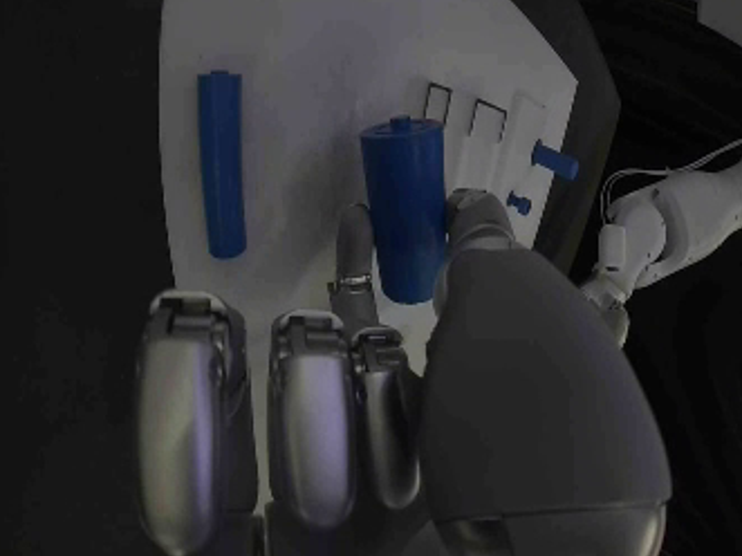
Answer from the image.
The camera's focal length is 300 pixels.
<question>Where along the depth axis is the thinner blue peg, counting from the camera?
(A) 17.1 cm (B) 8.1 cm</question>
<answer>(B)</answer>
<question>In the real world, how long is the thinner blue peg?
(A) 5.0 cm (B) 7.0 cm (C) 9.9 cm</question>
<answer>(A)</answer>
